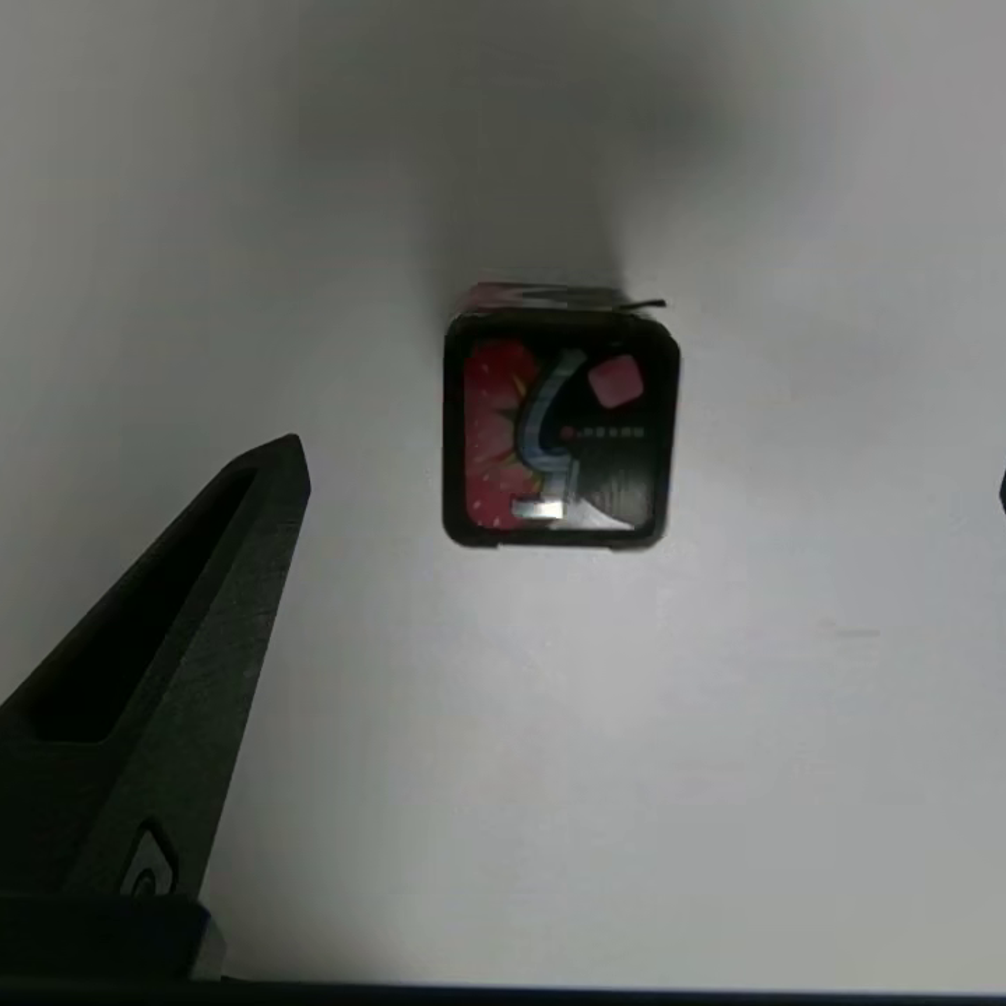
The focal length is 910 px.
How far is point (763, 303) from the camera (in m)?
0.246
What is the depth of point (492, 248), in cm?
23.4
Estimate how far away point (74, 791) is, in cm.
7.3
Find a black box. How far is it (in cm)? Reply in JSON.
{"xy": [559, 426], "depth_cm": 16.2}
